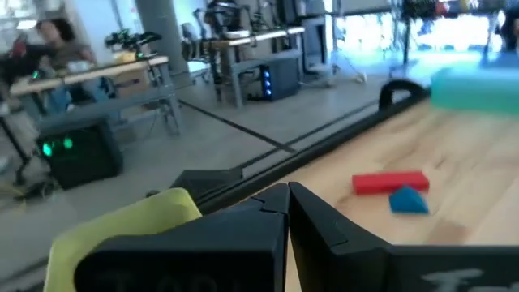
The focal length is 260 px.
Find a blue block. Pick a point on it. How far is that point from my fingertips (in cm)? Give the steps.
Where the fingertips would meet: pixel (286, 194), depth ~ 11.0 cm
Blue block: pixel (406, 201), depth ~ 30.8 cm
Ahead = object depth - fingertip depth = 30.8 - 11.0 = 19.8 cm
Right of the fingertips ~ 16.1 cm
Down from the fingertips ~ 4.3 cm
Straight-line distance = sqrt(ahead**2 + right**2 + down**2) = sqrt(19.8**2 + 16.1**2 + 4.3**2) = 25.9 cm
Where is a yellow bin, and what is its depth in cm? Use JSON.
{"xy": [168, 209], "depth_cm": 29.6}
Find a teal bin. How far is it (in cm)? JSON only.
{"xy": [469, 88], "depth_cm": 50.3}
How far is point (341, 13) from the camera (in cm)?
444.9
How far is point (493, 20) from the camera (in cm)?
342.5
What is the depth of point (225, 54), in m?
3.637
